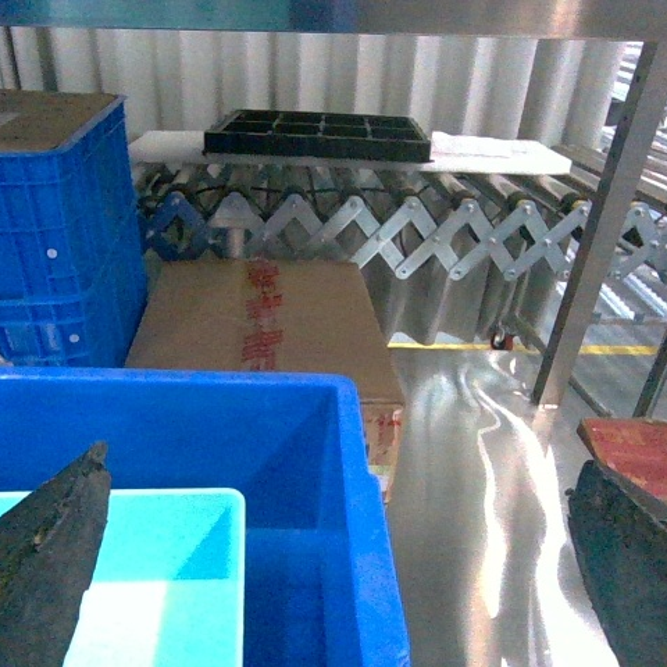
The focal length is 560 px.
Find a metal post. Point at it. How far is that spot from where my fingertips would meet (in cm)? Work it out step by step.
Where the fingertips would meet: at (336, 471), depth ≈ 10.1 cm
Metal post: at (605, 221), depth ≈ 84.9 cm
Forward = object depth − fingertip depth = 84.9 − 10.1 = 74.8 cm
Right of the fingertips ≈ 48.1 cm
Down from the fingertips ≈ -21.4 cm
Straight-line distance = √(forward² + right² + down²) = √(74.8² + 48.1² + (-21.4)²) = 91.5 cm
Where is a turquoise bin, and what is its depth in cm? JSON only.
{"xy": [153, 556], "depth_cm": 46.0}
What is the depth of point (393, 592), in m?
0.289
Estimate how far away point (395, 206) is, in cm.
108.9
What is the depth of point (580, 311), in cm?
92.4
